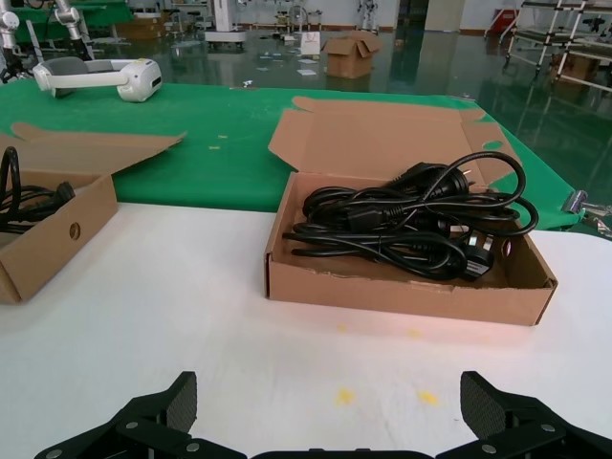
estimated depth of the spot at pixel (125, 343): 0.300 meters.
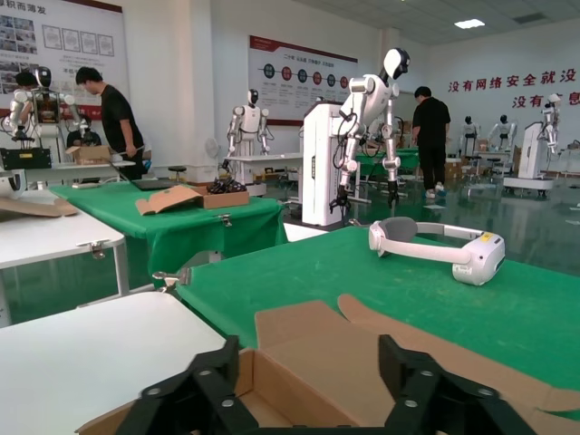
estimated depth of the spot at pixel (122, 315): 0.541 meters.
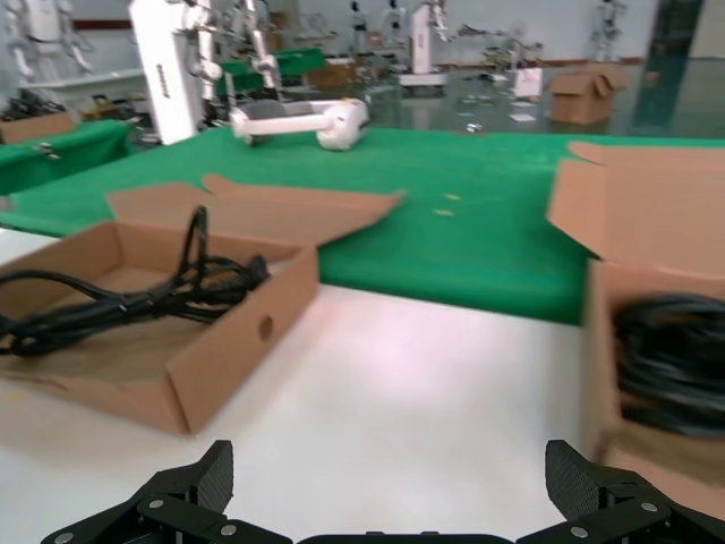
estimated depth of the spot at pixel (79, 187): 0.682 meters.
